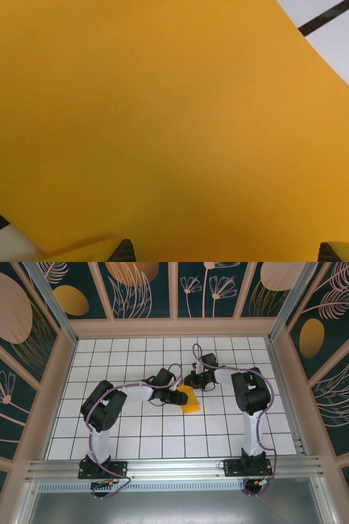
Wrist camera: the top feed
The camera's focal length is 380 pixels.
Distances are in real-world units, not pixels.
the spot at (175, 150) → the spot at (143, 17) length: 4 cm
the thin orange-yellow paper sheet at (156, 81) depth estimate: 10 cm
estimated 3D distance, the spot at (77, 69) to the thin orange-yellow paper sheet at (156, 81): 2 cm
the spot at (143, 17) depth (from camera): 9 cm
